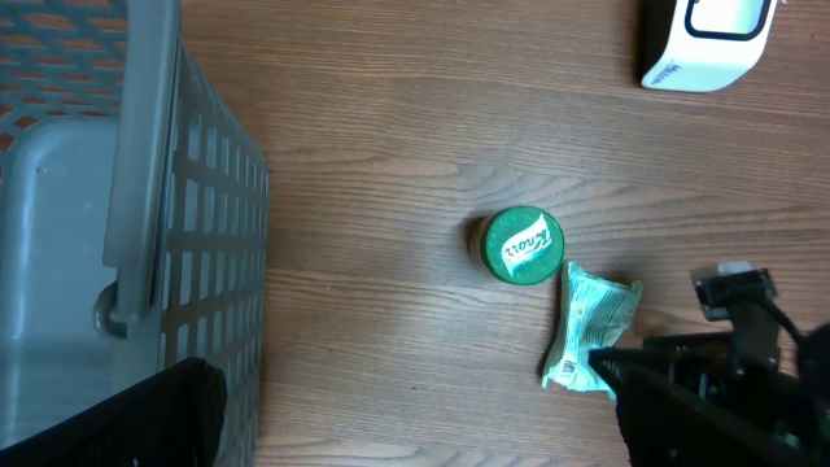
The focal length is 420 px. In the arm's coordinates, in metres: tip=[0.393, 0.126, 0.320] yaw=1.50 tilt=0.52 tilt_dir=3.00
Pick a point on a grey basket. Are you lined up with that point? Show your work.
Grey basket: at (134, 173)
Spot straight below the gripper: (400, 288)
Error right in the image ~ -0.097 m
Error up in the image ~ 0.057 m
Image right, in the arm's axes = (cos(yaw), sin(yaw)) = (cos(1.50), sin(1.50)) = (0.071, 0.997)
Image up, in the arm's axes = (-sin(yaw), cos(yaw)) = (-0.997, 0.071)
Move = error right * image right + error up * image up = -0.097 * (0.071, 0.997) + 0.057 * (-0.997, 0.071) = (-0.064, -0.093) m
Goal = tip + move = (0.393, 0.126) + (-0.064, -0.093) = (0.329, 0.033) m
Distance to move = sqrt((-0.064)**2 + (-0.093)**2) = 0.113 m
Lined up (within 0.02 m)? 0.113 >= 0.02, so no
